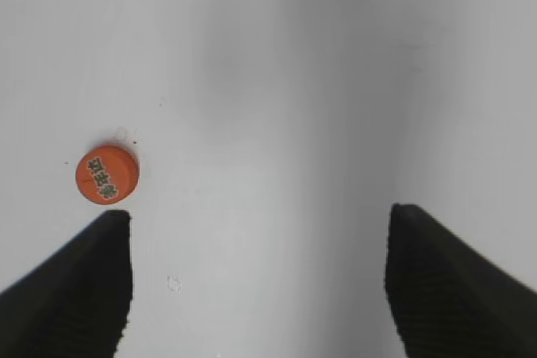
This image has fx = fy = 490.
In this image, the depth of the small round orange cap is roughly 0.25 metres.
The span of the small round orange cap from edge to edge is 0.03 metres.
